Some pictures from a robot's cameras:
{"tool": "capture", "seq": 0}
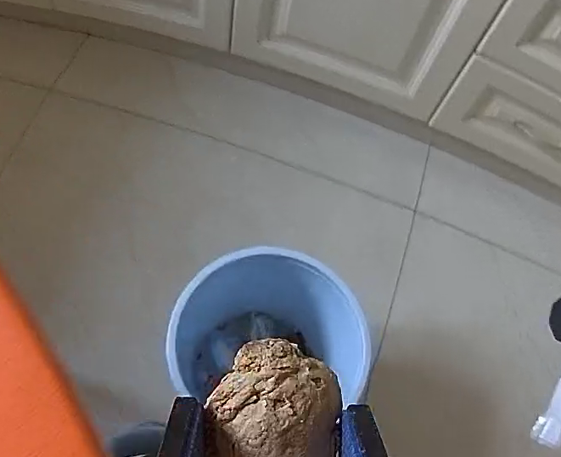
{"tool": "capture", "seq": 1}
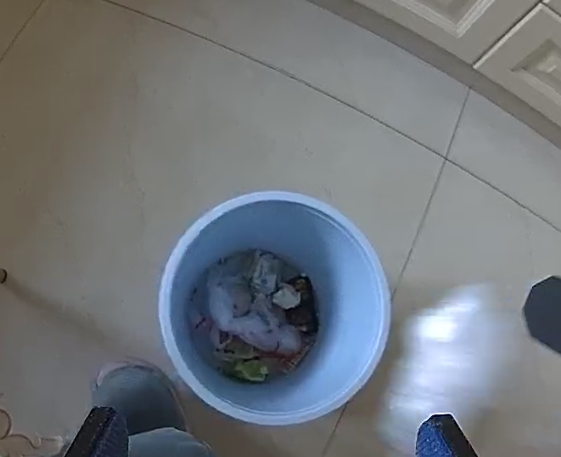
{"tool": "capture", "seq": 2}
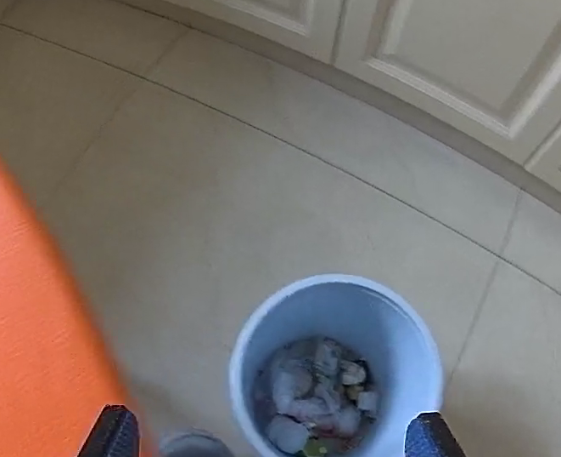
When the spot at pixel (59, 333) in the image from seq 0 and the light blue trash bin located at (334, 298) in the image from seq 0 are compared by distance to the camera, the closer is the light blue trash bin located at (334, 298) in the image from seq 0.
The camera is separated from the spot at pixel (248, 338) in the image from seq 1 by 69.3 cm.
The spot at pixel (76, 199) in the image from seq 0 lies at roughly 89.0 cm from the camera.
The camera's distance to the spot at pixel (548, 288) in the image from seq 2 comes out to 87.7 cm.
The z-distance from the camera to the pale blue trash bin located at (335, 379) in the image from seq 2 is 75.2 cm.
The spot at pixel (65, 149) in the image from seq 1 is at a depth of 74.7 cm.
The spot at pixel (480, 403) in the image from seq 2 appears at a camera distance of 79.2 cm.
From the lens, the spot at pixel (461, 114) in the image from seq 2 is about 85.7 cm away.
